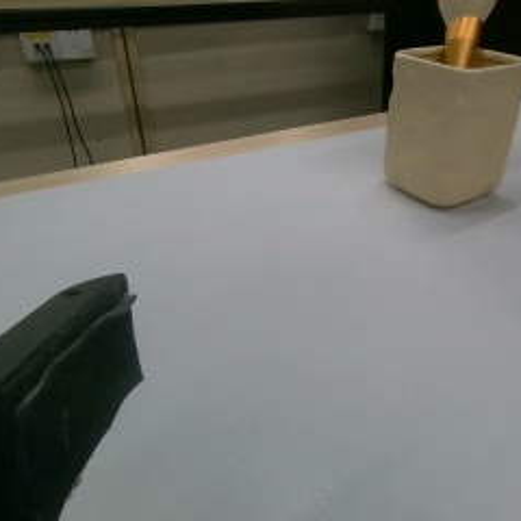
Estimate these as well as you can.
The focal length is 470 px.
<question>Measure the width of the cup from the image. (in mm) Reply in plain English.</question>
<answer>Around 96 mm across.</answer>
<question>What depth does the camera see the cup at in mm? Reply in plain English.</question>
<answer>The cup sits about 330 mm away.</answer>
